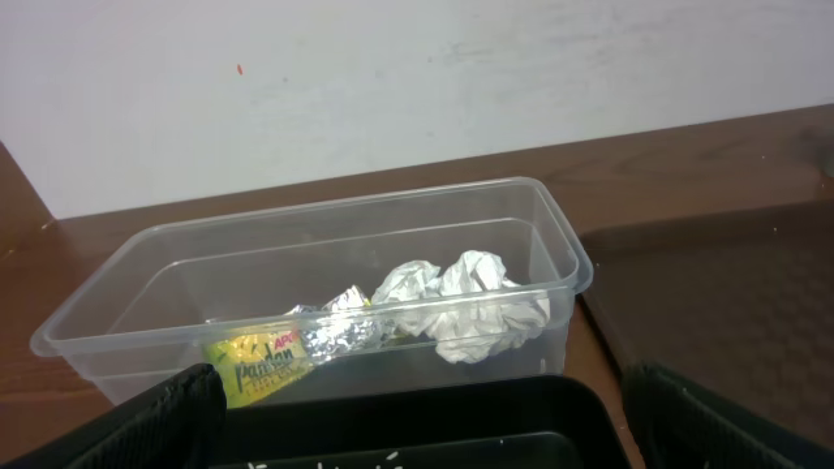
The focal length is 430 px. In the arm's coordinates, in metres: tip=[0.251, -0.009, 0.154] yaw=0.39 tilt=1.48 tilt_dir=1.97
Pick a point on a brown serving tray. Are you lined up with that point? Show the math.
Brown serving tray: at (708, 297)
Where the gripper would land if lowered vertically: below the picture
Gap right in the picture ≈ 0.205 m
Gap up in the picture ≈ 0.185 m
Picture right, in the arm's axes = (cos(yaw), sin(yaw)) = (cos(0.39), sin(0.39)) = (0.925, 0.380)
Picture up, in the arm's axes = (-sin(yaw), cos(yaw)) = (-0.380, 0.925)
Move = gap right * picture right + gap up * picture up = 0.205 * (0.925, 0.380) + 0.185 * (-0.380, 0.925) = (0.119, 0.249) m
Goal = tip + move = (0.251, -0.009) + (0.119, 0.249) = (0.370, 0.240) m
Distance to move = sqrt(0.119^2 + 0.249^2) = 0.276 m
Lined up (within 0.02 m)? 0.276 >= 0.02, so no
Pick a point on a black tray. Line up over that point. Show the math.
Black tray: at (528, 422)
Where the gripper would land if lowered vertically: below the picture
Gap right in the picture ≈ 0.048 m
Gap up in the picture ≈ 0.090 m
Picture right, in the arm's axes = (cos(yaw), sin(yaw)) = (cos(0.39), sin(0.39)) = (0.925, 0.380)
Picture up, in the arm's axes = (-sin(yaw), cos(yaw)) = (-0.380, 0.925)
Move = gap right * picture right + gap up * picture up = 0.048 * (0.925, 0.380) + 0.090 * (-0.380, 0.925) = (0.010, 0.101) m
Goal = tip + move = (0.251, -0.009) + (0.010, 0.101) = (0.261, 0.092) m
Distance to move = sqrt(0.010^2 + 0.101^2) = 0.101 m
Lined up before moving (within 0.02 m)? 0.101 >= 0.02, so no
